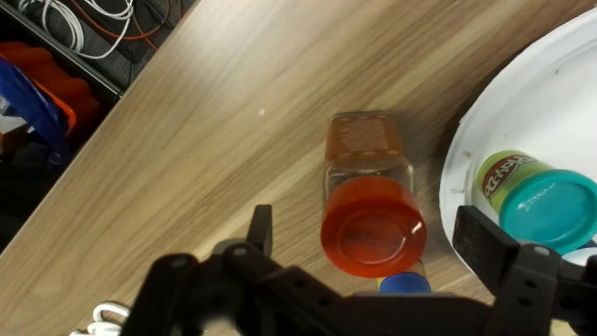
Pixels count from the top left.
1. If the picture stays fixed, which way must the frame move to put the white plate at (531,115) in the centre, right or left? Return JSON.
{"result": "right"}
2. The white plate at (531,115) would end up on which side, right or left, if the picture were turned through 180°? Return JSON.
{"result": "left"}
